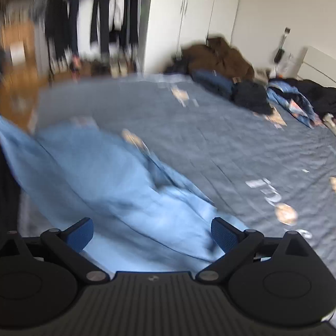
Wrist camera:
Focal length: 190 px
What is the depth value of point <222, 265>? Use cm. About 6.1 cm.
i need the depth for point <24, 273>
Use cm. The depth is 4.3 cm.
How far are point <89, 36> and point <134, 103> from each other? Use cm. It comes to 179.6 cm.
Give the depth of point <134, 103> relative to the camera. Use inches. 25.2 in or so.
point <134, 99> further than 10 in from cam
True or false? true
